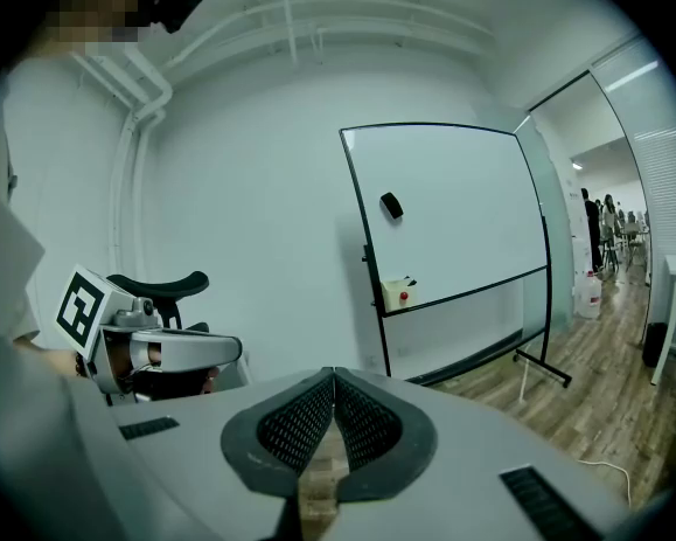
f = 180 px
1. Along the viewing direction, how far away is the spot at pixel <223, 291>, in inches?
44.6
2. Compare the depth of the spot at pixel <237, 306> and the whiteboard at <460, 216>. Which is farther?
spot at pixel <237, 306>
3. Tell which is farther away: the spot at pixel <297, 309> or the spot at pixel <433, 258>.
spot at pixel <297, 309>
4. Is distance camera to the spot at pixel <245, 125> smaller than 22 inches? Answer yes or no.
No
